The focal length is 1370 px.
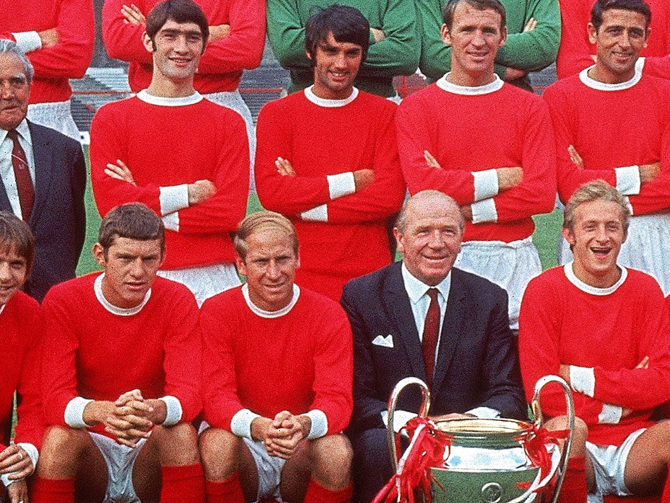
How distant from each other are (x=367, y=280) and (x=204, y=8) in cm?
145

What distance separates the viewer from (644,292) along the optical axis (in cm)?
453

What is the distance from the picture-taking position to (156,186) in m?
4.94

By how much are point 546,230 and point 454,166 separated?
10.8m

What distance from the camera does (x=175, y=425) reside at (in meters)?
4.34

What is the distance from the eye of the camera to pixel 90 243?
48.6 feet

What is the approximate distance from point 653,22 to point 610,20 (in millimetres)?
658

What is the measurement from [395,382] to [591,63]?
171 cm

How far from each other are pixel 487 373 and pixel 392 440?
59 centimetres

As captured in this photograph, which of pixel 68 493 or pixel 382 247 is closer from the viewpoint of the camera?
pixel 68 493

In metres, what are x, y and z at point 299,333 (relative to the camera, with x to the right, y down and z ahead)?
(-0.12, 0.27, 4.55)

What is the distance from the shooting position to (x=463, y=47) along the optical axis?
16.3 ft

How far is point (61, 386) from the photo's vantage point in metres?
4.38

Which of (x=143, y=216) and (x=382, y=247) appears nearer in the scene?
(x=143, y=216)

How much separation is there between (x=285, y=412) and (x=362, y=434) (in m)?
0.36

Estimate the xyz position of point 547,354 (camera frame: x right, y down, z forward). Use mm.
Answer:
(699, 338, 4472)

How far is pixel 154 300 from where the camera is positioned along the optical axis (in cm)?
455

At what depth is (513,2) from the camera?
217 inches

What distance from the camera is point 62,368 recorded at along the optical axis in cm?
440

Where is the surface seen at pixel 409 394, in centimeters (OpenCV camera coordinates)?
(25, 48, 463)
